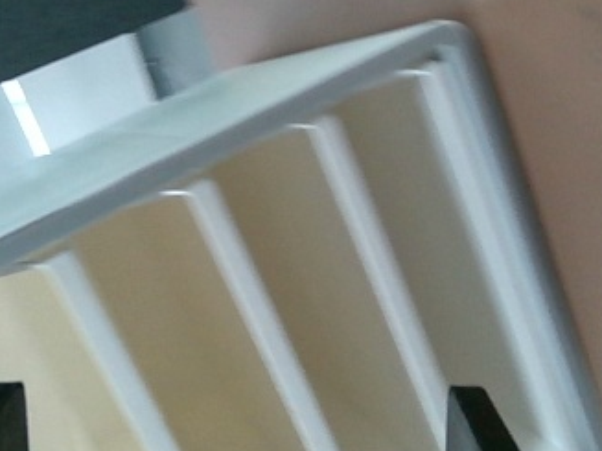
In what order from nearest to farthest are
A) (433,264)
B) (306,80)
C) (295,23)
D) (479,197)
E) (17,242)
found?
(17,242), (306,80), (479,197), (433,264), (295,23)

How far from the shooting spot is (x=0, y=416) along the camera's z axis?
5.47 inches

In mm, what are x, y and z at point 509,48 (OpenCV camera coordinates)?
(99, -84, 336)

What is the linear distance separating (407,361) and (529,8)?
0.628ft

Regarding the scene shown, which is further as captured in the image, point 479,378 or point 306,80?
point 479,378

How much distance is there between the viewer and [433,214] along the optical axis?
402 mm

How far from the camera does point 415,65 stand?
0.350 m

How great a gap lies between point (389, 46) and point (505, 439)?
0.237 m

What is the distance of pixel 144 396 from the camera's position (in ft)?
1.056

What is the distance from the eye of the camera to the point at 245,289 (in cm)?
32.6

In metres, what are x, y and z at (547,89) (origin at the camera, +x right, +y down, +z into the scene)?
(0.114, -0.063, 0.327)

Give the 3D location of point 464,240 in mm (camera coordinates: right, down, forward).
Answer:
(93, 8, 412)

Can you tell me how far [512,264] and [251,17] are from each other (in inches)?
13.21

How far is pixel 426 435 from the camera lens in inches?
16.20

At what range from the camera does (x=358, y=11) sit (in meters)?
0.444

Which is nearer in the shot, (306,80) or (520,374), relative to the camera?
(306,80)

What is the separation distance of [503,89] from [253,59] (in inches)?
13.52

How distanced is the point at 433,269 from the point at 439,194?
42 millimetres

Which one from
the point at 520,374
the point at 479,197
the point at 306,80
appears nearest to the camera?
the point at 306,80

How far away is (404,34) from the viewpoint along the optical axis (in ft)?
1.151

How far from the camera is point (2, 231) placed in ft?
0.947

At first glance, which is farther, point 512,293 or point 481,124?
point 512,293

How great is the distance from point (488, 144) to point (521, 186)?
3.3 cm
